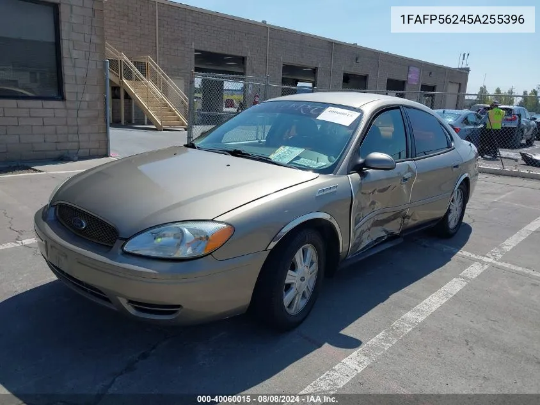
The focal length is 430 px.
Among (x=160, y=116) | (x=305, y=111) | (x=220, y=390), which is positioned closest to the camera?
(x=220, y=390)

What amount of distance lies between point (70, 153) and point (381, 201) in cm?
742

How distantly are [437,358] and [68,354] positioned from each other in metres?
2.44

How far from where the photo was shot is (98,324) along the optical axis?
9.94ft

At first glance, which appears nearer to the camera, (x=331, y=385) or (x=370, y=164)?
(x=331, y=385)

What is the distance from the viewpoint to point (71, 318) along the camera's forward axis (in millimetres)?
3081

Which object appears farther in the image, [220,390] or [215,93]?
[215,93]

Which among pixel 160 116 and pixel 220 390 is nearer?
pixel 220 390

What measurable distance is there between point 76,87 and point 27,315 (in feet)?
22.6

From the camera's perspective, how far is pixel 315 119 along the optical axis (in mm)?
3832

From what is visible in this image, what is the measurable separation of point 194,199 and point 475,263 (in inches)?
138

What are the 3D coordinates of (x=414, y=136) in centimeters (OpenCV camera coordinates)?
(148, -68, 437)

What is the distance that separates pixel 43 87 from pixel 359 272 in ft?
24.5

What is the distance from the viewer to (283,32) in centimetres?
2492

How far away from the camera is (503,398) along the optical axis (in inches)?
101

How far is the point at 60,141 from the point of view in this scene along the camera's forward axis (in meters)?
8.78

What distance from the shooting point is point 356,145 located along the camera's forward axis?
11.6ft

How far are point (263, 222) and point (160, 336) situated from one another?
1110mm

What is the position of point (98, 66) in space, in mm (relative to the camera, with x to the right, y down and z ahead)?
(-3629, -2866, 8995)

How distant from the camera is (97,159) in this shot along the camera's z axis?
30.1 feet

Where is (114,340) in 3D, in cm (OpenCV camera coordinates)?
(-105, 93, 287)

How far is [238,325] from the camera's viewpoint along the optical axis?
314cm

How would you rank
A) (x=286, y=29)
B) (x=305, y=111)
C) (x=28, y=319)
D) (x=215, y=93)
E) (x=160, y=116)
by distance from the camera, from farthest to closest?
(x=286, y=29) → (x=215, y=93) → (x=160, y=116) → (x=305, y=111) → (x=28, y=319)
